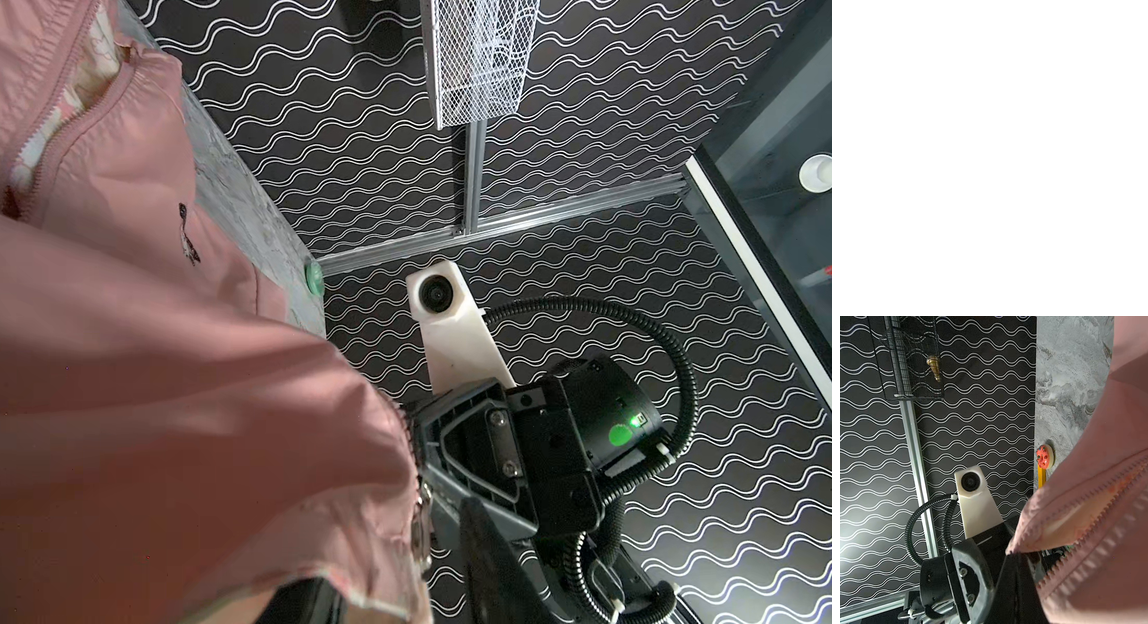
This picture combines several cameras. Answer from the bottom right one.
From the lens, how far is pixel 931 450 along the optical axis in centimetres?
59.2

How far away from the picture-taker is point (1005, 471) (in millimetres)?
667

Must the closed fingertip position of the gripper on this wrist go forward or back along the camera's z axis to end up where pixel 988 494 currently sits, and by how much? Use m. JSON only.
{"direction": "forward", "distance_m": 0.115}

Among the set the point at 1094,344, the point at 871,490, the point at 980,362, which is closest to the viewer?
the point at 1094,344

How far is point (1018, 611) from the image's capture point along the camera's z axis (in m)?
0.06

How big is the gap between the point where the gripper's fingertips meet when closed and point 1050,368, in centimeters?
47.7

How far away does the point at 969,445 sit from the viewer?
0.61 metres

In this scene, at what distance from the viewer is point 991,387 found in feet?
1.88

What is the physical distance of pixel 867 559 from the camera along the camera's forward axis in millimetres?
652

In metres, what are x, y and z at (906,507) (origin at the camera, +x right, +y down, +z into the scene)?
(-0.289, 0.119, 0.628)

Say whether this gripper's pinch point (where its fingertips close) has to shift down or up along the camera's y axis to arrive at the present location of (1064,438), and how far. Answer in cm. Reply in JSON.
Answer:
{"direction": "up", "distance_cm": 12.2}

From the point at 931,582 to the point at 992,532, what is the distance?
80 millimetres

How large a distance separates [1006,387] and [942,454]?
30.4cm

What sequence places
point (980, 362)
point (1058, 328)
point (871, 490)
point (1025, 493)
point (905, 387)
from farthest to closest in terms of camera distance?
point (1025, 493)
point (871, 490)
point (980, 362)
point (905, 387)
point (1058, 328)

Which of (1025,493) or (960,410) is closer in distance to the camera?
(960,410)

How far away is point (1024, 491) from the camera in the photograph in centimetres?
70.8

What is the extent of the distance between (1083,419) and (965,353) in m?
0.41

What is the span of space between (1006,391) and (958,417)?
0.18 metres

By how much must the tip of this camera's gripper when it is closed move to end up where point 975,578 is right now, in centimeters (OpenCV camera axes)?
(-2.4, 3.1, 4.4)

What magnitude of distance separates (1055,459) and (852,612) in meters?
0.84

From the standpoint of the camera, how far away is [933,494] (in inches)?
24.99

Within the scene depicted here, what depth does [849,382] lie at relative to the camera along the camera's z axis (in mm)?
503

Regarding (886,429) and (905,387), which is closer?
(905,387)

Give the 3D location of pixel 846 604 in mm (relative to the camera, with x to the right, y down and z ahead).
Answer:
(-510, 441, 683)

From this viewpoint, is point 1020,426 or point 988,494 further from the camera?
point 1020,426

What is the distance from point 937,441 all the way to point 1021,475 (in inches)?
12.95

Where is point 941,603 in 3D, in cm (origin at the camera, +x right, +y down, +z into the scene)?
(-5.0, 12.4, 18.2)
